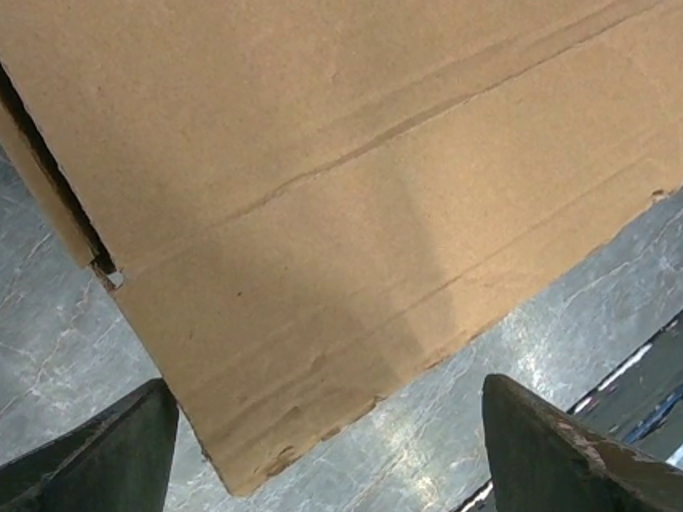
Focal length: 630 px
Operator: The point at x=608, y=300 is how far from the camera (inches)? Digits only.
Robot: 14.2
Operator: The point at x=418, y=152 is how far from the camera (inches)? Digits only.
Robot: 5.8
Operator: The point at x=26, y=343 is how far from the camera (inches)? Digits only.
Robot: 8.2
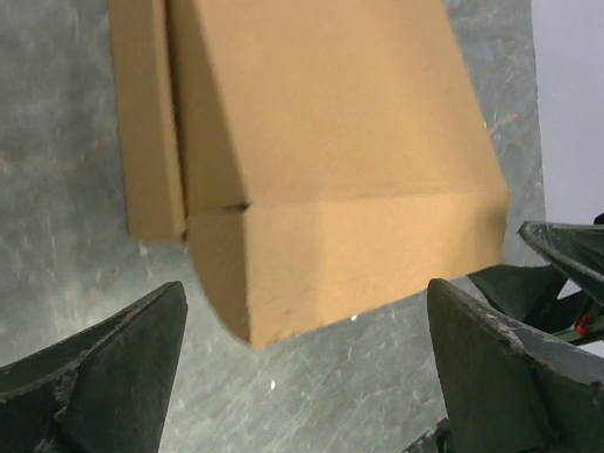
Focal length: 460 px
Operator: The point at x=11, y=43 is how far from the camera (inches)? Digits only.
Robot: 8.8
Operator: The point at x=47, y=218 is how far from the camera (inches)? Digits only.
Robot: 9.2
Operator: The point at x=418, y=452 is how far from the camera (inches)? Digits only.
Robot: 17.8
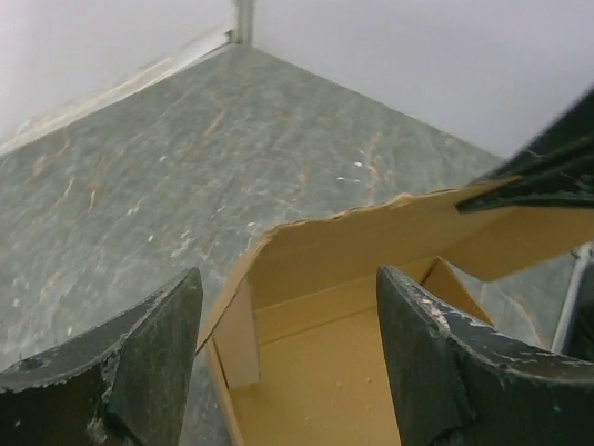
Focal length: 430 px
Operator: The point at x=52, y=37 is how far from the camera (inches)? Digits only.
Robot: 22.9
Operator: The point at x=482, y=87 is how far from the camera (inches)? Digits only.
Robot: 28.3
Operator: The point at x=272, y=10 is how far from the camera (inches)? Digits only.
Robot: 33.9
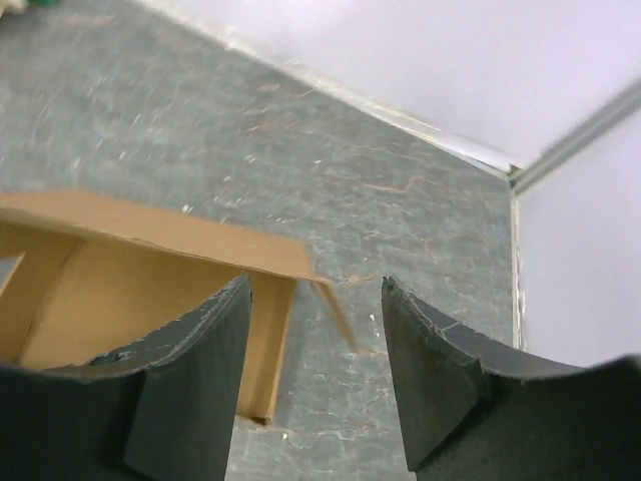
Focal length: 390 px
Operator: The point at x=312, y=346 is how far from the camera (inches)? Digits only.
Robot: 19.0
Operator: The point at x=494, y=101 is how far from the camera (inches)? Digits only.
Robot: 26.4
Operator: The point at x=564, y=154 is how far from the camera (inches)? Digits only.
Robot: 27.4
